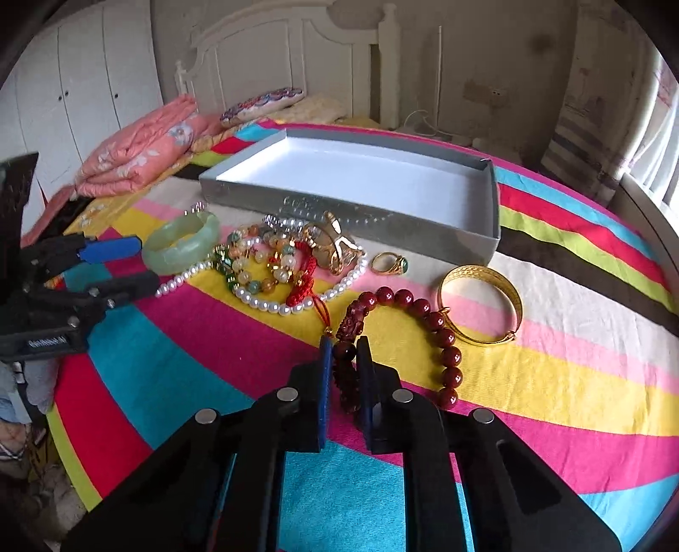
the spot at column 133, row 241 distance from viewpoint (millimetres) = 168
the spot at column 475, row 213 distance from the spot at column 400, row 146 (millimetres) = 138
the spot at column 243, row 106 minus the spot at column 547, row 275 depth (millimetres) = 630
